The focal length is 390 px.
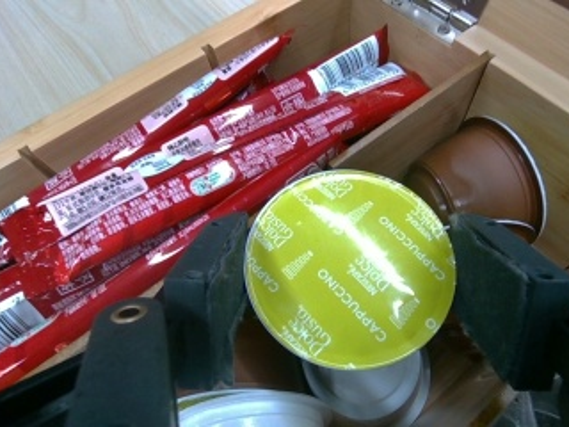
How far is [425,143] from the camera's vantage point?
139 mm

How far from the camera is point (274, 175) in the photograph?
11.0 cm

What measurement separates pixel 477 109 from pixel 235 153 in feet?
0.295

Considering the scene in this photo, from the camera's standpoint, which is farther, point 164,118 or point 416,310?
point 164,118

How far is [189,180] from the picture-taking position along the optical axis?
0.113 m

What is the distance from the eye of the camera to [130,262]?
0.380 ft

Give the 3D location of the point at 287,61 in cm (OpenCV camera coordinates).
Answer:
(0.1, -6.4, 16.3)

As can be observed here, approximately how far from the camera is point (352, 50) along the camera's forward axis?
146mm

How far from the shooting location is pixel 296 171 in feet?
0.364

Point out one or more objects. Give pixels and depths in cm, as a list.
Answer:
- brown capsule (480,175): 12.5 cm
- yellow-green lid (349,267): 8.0 cm

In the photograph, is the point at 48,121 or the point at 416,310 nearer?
the point at 416,310

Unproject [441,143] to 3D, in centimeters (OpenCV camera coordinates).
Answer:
(5.9, -2.6, 14.1)

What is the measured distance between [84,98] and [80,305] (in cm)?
7.4

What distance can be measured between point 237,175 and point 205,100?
33 millimetres

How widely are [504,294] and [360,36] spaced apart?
0.136 m

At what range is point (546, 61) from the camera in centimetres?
11.9

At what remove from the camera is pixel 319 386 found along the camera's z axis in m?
0.114

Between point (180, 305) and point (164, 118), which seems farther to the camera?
point (164, 118)
